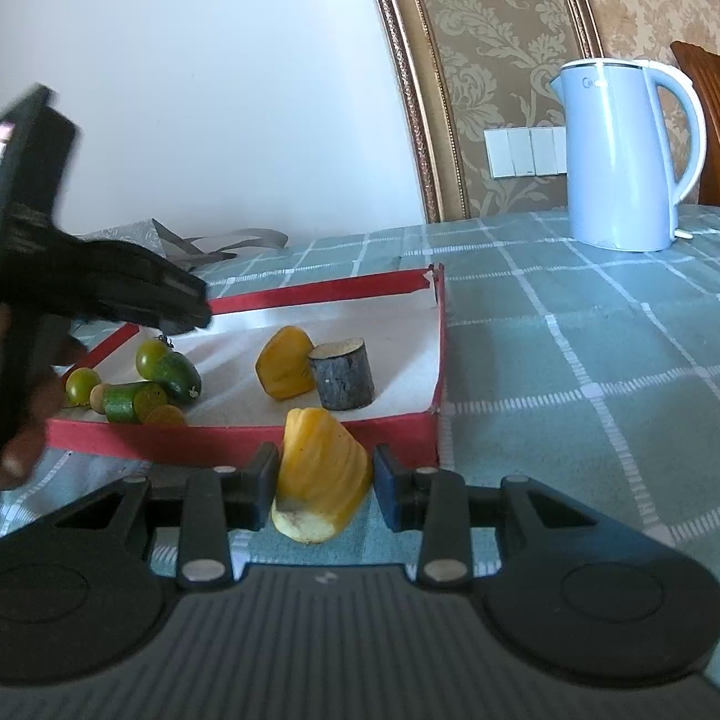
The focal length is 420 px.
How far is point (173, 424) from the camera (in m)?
0.24
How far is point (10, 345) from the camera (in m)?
0.13
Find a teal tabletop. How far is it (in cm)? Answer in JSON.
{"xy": [613, 344], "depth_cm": 23.5}
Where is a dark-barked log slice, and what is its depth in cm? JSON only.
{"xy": [343, 374], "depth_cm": 23.4}
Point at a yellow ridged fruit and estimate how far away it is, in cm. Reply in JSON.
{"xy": [283, 369], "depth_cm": 25.5}
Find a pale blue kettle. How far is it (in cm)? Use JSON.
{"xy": [620, 155], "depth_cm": 34.4}
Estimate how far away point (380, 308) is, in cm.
34.7
